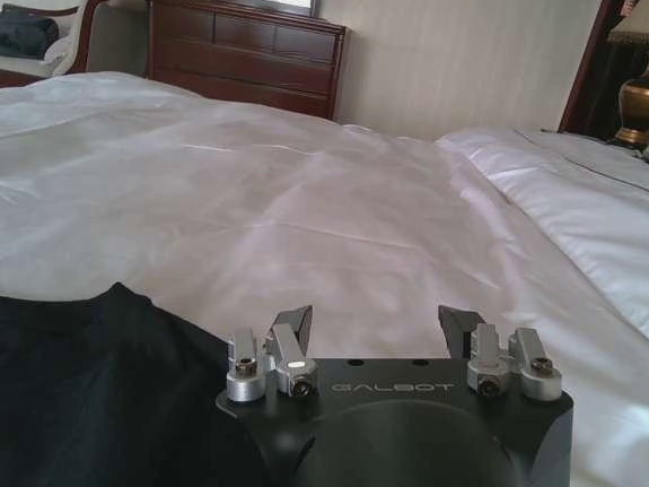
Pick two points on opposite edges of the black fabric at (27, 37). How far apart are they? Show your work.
Real size ≈ 24.9 cm
Edge pixels: (26, 57), (30, 14)
Size in the image = sqrt((30 - 26)^2 + (57 - 14)^2) = 43 px
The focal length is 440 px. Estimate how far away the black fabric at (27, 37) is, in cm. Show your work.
Distance from the camera = focal length * real size / size in the image = 440 * 24.9 / 43 = 254.8 cm
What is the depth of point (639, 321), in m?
0.44
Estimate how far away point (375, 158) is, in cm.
90.8
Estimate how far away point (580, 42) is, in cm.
291.0
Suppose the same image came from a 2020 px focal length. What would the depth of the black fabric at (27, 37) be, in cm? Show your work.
Distance from the camera = focal length * real size / size in the image = 2020 * 24.9 / 43 = 1169.7 cm
